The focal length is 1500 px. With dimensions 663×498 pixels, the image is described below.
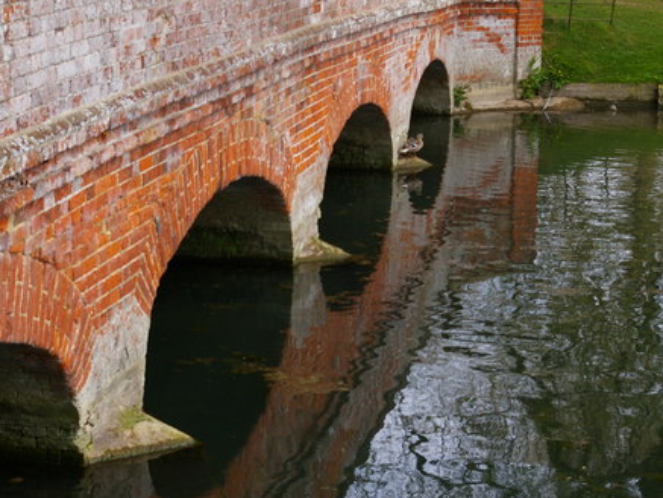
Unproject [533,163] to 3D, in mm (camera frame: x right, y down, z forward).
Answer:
(2603, -1106, 19359)

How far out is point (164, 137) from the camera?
907 cm

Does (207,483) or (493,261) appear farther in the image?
(493,261)

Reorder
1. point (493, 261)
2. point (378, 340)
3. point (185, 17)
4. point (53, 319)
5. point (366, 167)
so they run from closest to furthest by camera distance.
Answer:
point (53, 319) < point (185, 17) < point (378, 340) < point (493, 261) < point (366, 167)

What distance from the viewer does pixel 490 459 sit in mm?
9191

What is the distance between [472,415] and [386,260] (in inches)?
178

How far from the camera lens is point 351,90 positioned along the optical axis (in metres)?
15.0

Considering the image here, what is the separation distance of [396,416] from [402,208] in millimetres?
6998

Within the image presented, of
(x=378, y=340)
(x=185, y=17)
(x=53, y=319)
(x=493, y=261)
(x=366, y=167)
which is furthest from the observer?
(x=366, y=167)

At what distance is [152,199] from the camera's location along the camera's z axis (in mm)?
9035

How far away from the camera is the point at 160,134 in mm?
8917

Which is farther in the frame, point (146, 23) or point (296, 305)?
point (296, 305)

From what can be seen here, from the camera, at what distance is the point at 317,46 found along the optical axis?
1305 cm

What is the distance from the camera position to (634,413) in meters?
10.1

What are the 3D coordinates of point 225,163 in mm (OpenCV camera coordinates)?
(-749, -604, 10540)

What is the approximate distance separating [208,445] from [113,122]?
2298 mm

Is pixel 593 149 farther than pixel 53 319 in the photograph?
Yes

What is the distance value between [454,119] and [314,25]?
10289 millimetres

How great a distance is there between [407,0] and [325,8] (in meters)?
4.44

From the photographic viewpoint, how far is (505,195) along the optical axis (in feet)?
57.1

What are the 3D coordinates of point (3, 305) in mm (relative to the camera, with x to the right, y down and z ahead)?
(-1558, 271, 7091)

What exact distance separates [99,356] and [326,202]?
861 cm

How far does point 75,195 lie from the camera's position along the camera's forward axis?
781 cm
